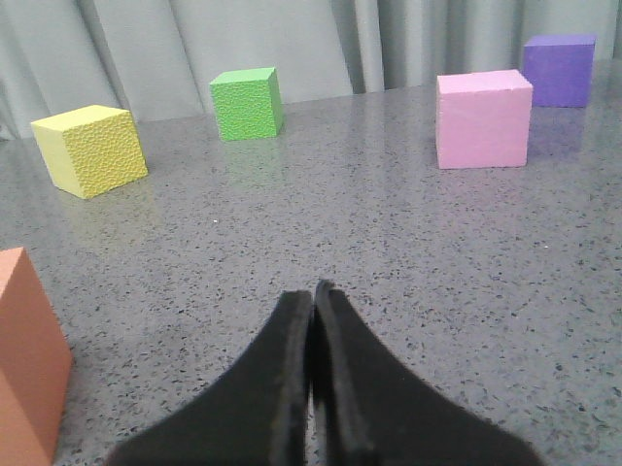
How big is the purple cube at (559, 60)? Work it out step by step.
Physical size ≈ 6.9 cm
Opposite edges: (559, 35), (559, 106)
Size in the image = 106 − 35 = 71 px
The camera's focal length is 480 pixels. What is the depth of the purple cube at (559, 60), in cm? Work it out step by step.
Distance = focal length × physical size ÷ size in the image = 480 × 6.9 ÷ 71 = 46.6 cm
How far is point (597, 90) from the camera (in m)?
0.508
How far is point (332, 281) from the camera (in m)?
0.255
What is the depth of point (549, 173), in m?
0.344
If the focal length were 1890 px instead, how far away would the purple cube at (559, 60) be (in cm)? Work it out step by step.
Distance = focal length × physical size ÷ size in the image = 1890 × 6.9 ÷ 71 = 183.7 cm
